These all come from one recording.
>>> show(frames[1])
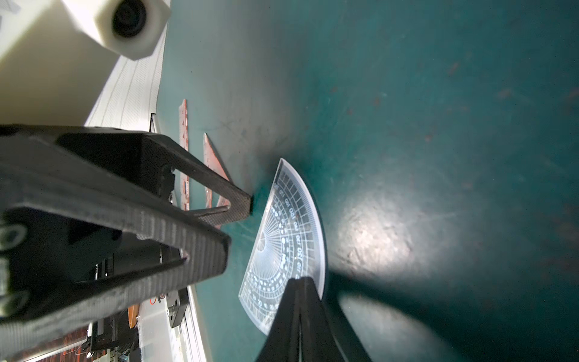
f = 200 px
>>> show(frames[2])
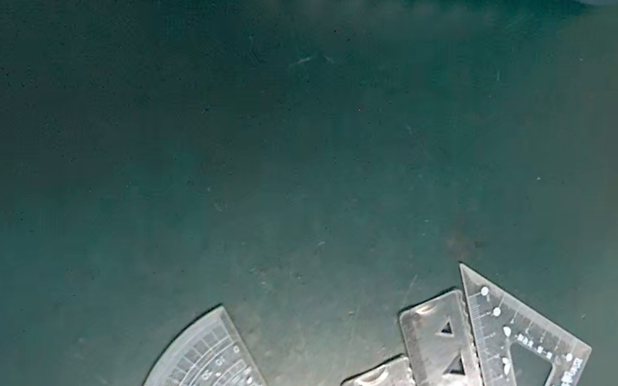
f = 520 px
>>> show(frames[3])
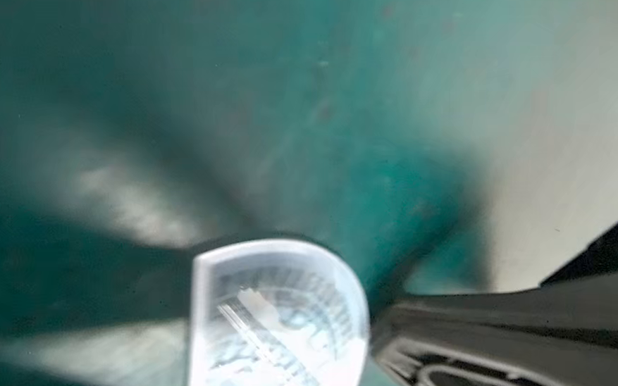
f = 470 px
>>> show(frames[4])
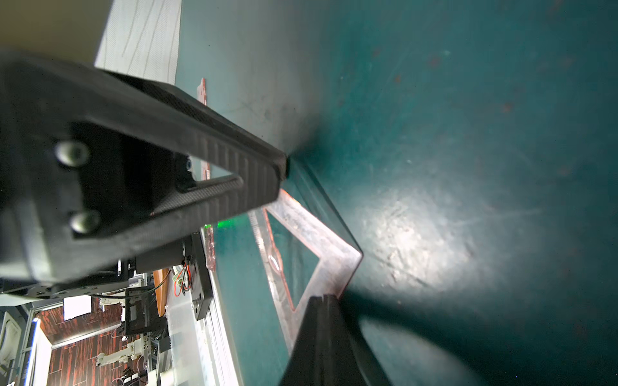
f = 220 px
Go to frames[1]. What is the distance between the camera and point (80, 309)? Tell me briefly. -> Depth: 69 millimetres.
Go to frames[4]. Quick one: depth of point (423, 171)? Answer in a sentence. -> The camera is 69 millimetres from point (423, 171).
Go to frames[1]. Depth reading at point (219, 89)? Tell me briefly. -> About 191 millimetres from the camera.
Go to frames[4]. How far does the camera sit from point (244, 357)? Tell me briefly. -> Somewhere near 177 millimetres.
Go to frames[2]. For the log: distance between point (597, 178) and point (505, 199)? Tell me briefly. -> Looks like 54 millimetres.
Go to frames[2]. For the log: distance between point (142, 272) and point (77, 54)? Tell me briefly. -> roughly 68 millimetres
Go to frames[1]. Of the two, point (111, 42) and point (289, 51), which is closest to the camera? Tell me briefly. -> point (111, 42)
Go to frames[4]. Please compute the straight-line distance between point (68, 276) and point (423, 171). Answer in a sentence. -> The distance is about 117 millimetres.
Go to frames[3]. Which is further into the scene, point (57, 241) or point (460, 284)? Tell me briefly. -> Probably point (460, 284).
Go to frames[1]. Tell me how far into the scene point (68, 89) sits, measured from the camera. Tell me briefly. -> Roughly 90 millimetres.
